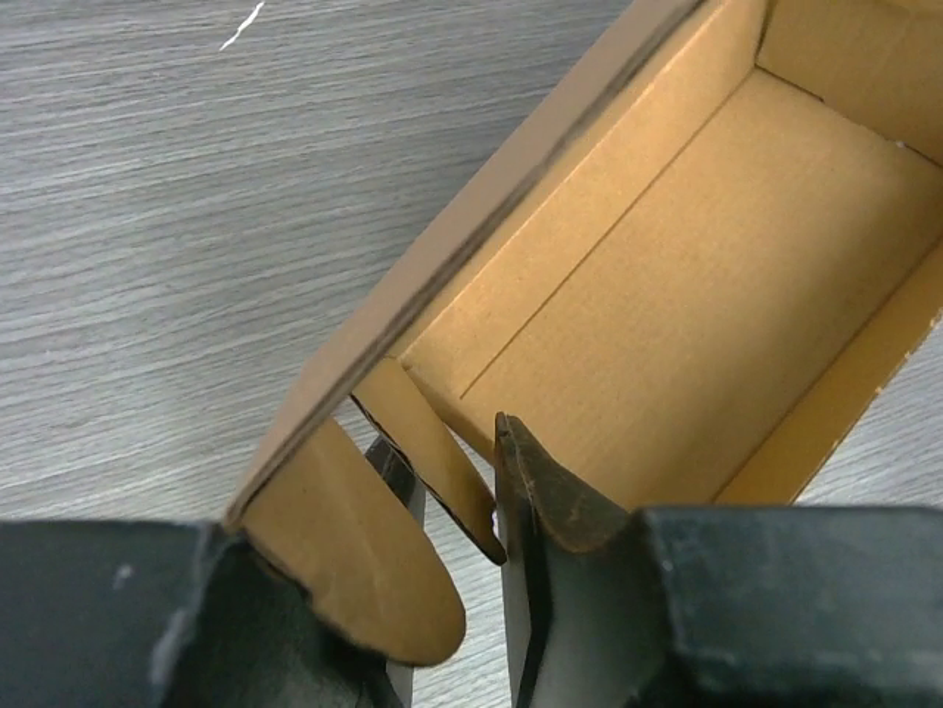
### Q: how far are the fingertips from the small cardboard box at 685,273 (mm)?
122 millimetres

